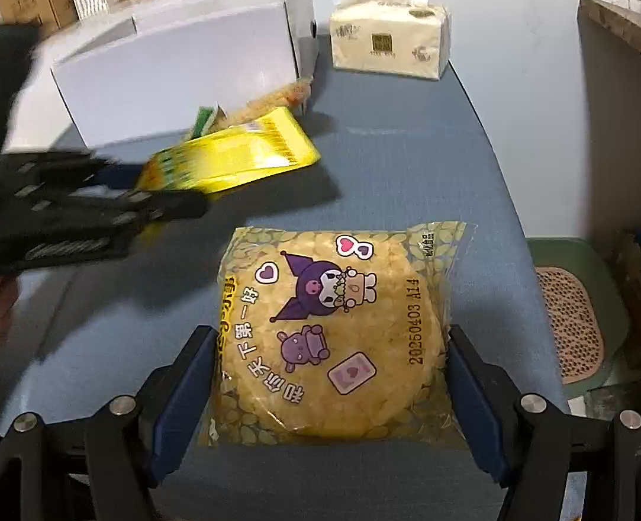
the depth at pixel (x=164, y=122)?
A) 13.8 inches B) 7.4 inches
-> A
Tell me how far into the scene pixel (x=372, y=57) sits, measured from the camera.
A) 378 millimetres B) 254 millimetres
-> A
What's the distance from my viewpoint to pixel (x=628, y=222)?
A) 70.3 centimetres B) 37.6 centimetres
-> A
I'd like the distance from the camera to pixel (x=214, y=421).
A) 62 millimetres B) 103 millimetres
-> B
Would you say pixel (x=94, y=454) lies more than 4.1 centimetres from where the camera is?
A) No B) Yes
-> B
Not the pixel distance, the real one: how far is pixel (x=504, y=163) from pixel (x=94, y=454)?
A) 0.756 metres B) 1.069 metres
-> A
